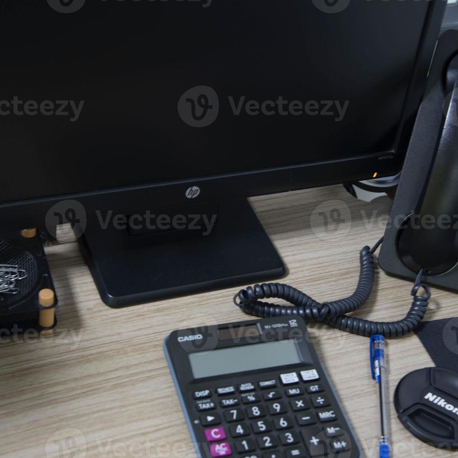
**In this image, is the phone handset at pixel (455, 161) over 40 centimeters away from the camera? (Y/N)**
Y

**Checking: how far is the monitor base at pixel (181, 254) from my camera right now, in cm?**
Approximately 91.4 centimeters

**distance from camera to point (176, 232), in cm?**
Approximately 92.6 centimeters

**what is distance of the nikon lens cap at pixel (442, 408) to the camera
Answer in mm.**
Approximately 801 millimeters

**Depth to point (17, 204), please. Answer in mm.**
Approximately 815 millimeters

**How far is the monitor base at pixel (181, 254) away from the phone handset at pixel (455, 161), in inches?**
Approximately 9.8 inches

